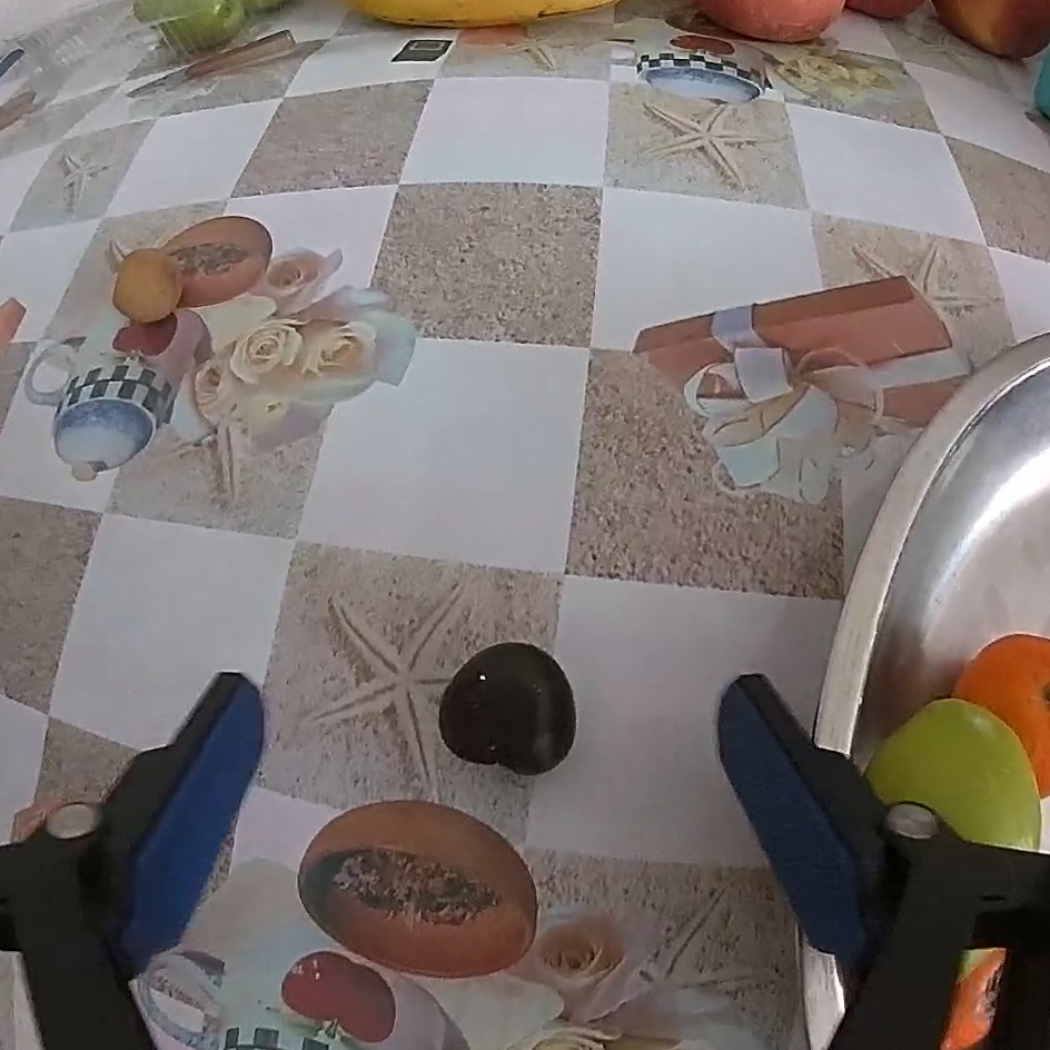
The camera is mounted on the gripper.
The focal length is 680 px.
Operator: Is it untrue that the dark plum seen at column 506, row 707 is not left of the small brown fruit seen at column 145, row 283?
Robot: no
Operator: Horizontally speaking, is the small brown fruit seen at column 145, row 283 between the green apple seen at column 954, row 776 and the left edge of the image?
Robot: yes
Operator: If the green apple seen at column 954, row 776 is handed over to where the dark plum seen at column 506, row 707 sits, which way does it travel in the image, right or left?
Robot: left
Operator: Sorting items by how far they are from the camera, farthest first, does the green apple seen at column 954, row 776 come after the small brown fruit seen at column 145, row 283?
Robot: yes
